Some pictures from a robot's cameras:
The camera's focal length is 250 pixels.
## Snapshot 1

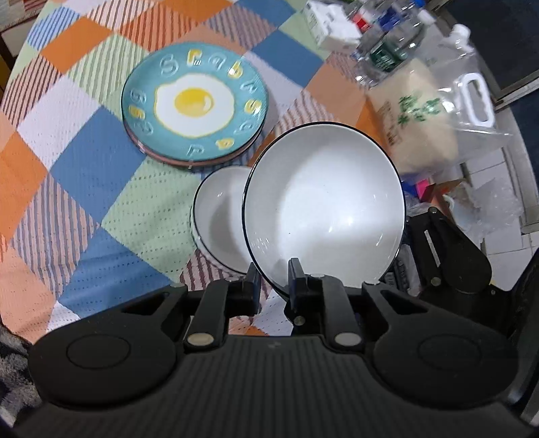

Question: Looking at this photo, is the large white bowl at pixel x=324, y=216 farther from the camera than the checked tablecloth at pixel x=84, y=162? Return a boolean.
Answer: False

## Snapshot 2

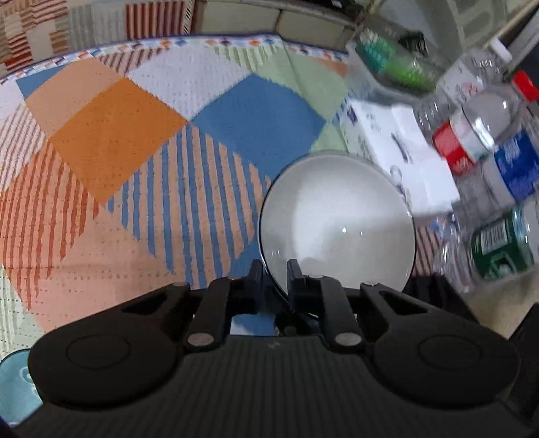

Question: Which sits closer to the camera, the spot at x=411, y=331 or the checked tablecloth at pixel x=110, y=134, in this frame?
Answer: The spot at x=411, y=331 is nearer the lens.

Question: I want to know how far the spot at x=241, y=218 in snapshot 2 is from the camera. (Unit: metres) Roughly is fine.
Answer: Looks like 0.22 m.

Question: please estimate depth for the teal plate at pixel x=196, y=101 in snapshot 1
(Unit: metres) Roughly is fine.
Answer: Estimated at 0.32 m.

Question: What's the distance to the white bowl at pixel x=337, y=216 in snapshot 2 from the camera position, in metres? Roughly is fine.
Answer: Close to 0.20 m.

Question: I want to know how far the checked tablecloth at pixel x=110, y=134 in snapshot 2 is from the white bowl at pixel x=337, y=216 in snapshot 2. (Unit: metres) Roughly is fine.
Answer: Around 0.23 m.

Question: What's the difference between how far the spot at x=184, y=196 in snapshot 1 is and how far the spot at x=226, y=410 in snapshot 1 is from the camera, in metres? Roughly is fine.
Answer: Estimated 0.28 m.

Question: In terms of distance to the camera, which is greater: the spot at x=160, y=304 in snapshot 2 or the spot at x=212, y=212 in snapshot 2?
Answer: The spot at x=212, y=212 in snapshot 2 is further.

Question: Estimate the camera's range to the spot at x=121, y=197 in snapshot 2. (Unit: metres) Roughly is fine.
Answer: 0.19 m from the camera.

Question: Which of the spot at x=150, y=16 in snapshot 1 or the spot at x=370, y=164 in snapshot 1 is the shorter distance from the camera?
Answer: The spot at x=370, y=164 in snapshot 1 is the nearer one.

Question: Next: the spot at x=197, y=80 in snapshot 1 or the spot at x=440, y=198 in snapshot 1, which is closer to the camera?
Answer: The nearer one is the spot at x=197, y=80 in snapshot 1.

